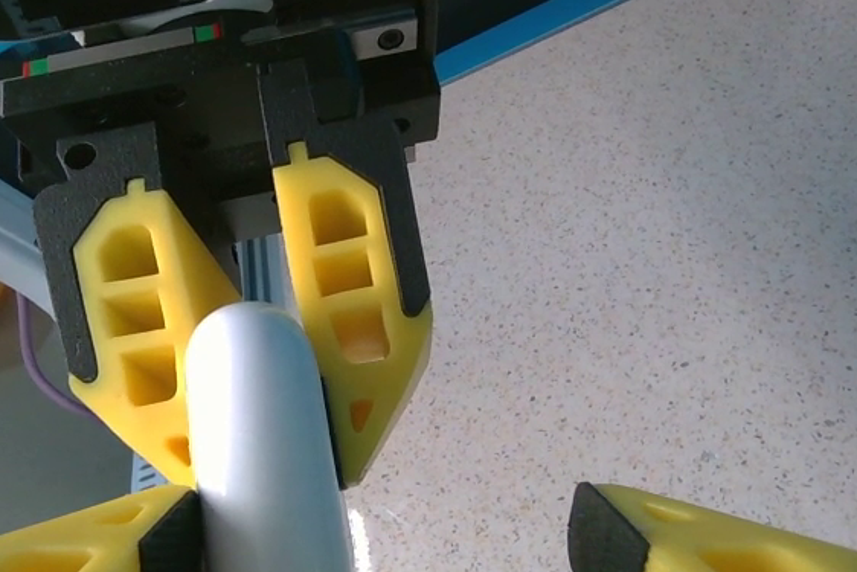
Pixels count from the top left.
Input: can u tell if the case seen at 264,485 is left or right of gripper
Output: left
